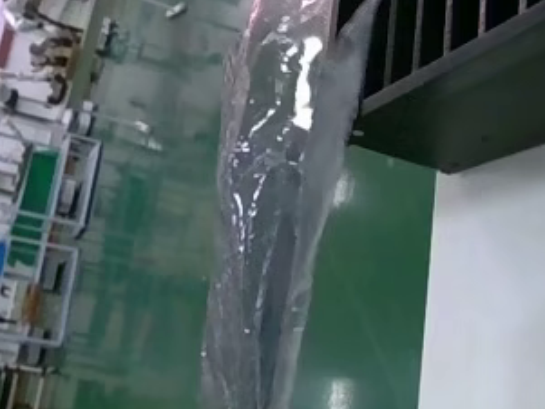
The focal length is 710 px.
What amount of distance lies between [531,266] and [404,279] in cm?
156.8

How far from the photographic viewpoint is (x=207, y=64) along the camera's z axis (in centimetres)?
445.7

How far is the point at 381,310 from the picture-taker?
219.9cm

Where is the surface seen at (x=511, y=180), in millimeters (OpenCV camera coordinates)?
(205, -21, 629)

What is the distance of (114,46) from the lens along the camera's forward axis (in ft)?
25.013

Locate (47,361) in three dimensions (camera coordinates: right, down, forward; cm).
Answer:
(-214.2, 149.3, 666.3)

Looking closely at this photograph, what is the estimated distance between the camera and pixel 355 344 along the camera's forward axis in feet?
7.482

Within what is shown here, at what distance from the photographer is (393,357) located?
82.58 inches

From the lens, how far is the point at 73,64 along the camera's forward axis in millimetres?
4774

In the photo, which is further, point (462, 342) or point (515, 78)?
point (462, 342)

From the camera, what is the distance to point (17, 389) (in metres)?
6.294

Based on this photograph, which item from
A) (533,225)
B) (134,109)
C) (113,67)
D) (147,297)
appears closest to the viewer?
(533,225)

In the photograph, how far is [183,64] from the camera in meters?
4.985

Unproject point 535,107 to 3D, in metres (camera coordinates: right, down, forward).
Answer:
(0.195, -0.072, 0.543)

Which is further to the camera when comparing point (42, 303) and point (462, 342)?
point (42, 303)

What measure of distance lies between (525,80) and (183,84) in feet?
14.742

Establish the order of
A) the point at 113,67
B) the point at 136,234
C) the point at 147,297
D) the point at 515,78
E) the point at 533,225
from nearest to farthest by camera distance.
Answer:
the point at 515,78, the point at 533,225, the point at 147,297, the point at 136,234, the point at 113,67

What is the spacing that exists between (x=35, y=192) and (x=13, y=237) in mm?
475

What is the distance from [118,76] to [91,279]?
2.225 meters

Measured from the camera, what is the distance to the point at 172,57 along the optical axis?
530.6 centimetres

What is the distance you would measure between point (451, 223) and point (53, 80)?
4708 mm

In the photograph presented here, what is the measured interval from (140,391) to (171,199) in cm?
119.2

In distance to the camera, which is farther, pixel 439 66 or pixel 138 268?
pixel 138 268
